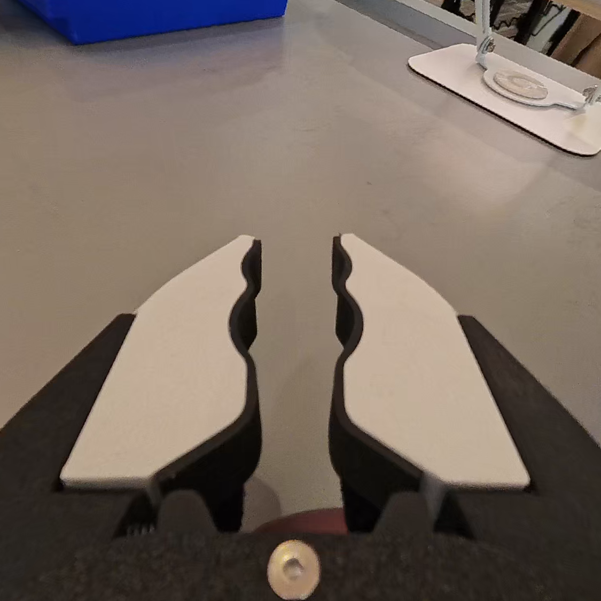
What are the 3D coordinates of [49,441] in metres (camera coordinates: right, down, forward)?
(-0.039, 0.022, 0.069)

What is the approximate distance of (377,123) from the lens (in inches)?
14.99

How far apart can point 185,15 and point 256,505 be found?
18.01 inches

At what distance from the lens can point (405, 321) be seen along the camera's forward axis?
0.305ft

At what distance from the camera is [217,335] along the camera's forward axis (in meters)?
0.09

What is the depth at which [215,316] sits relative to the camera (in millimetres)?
93

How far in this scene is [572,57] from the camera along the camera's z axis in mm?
1385

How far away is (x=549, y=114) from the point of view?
45.3 cm

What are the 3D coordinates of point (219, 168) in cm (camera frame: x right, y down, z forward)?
(-5.7, -9.4, 29.7)

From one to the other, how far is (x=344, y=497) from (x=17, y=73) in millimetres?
382

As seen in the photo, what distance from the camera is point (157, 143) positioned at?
0.990 ft

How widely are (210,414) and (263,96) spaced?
36.2cm

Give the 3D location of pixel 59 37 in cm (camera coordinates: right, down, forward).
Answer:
(-22.0, -24.1, 37.6)

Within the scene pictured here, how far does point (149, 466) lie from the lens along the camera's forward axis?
0.215 feet

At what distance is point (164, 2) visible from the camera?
0.40 m
